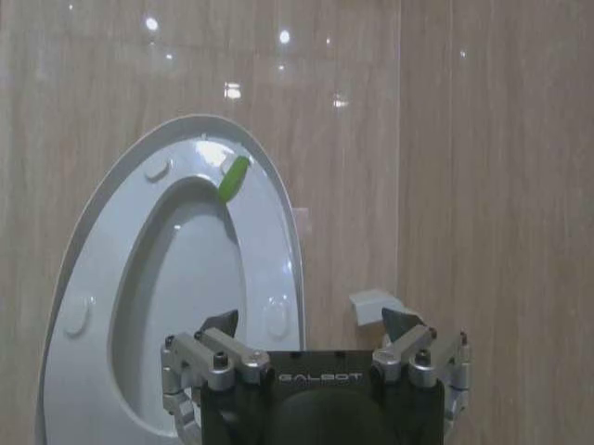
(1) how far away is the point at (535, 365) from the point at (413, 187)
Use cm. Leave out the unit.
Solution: 42.6
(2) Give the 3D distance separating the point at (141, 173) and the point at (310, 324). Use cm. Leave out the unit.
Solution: 48.9
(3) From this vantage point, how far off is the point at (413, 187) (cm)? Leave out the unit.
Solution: 74.9
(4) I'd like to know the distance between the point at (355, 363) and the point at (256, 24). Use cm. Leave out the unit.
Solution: 82.6
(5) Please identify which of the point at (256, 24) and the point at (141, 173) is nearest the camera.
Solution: point at (141, 173)
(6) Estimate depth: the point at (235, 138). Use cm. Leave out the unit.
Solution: 54.9
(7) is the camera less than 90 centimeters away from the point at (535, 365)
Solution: yes
